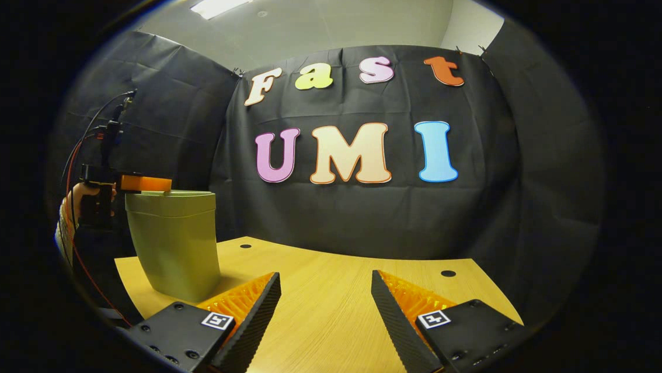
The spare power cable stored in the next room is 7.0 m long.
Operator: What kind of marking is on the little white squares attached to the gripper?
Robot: They carry a black-and-white marker pattern, a bit like a simple QR code.
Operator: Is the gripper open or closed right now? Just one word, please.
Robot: Open
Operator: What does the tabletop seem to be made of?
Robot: It seems to be made of light-coloured wood or a wood-look laminate.
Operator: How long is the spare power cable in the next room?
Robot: The spare power cable is 7.0 m long.
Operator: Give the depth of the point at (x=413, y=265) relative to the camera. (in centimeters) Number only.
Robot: 60.3
